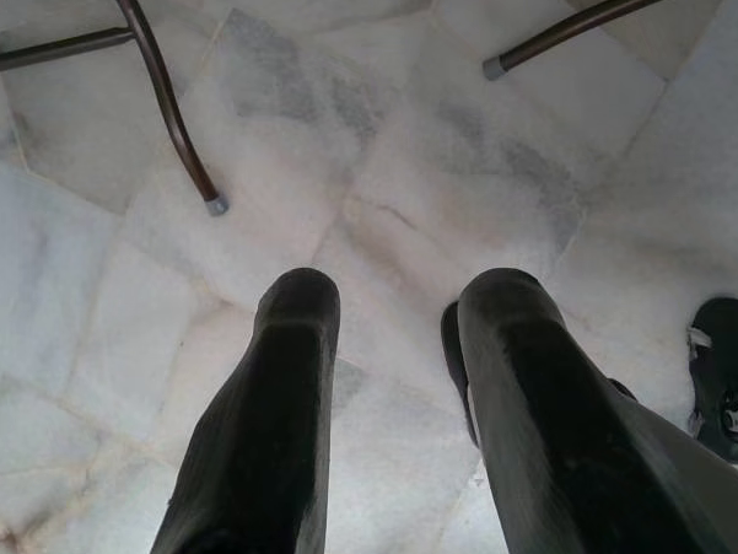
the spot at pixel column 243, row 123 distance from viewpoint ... 0.640 m
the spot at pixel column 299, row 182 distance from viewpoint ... 0.634 m
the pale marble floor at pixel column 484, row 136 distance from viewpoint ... 0.607 m
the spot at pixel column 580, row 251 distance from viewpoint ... 0.597 m
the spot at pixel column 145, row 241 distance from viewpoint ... 0.660 m
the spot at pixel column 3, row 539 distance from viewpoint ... 0.698 m
